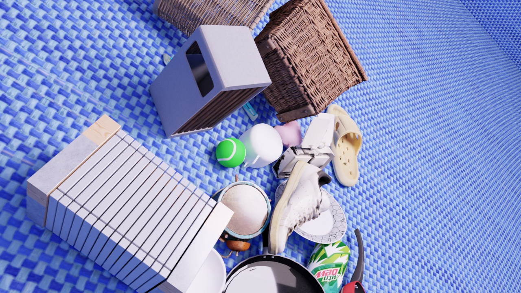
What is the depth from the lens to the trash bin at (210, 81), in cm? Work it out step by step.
Opposite edges: (158, 113), (254, 40)
Real span across the line of sight ≈ 23.4 cm
Span in the image = √((254 − 158)² + (113 − 40)²) = 121 px
Focal length ≈ 370 px
Depth = focal length × real span / span in the image = 370 × 23.4 / 121 = 71.6 cm
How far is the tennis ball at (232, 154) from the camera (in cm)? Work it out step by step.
Opposite edges: (215, 152), (245, 152)
Real span across the line of sight ≈ 6.6 cm
Span in the image = 245 − 215 = 30 px
Depth = focal length × real span / span in the image = 370 × 6.6 / 30 = 81.4 cm
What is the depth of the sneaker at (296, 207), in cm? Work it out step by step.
Opposite edges: (317, 166), (273, 254)
Real span across the line of sight ≈ 20.6 cm
Span in the image = √((317 − 273)² + (254 − 166)²) = 98 px
Depth = focal length × real span / span in the image = 370 × 20.6 / 98 = 77.8 cm
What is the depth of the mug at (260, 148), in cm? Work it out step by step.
Opposite edges: (258, 123), (258, 168)
Real span across the line of sight ≈ 10.4 cm
Span in the image = 168 − 123 = 45 px
Depth = focal length × real span / span in the image = 370 × 10.4 / 45 = 85.5 cm
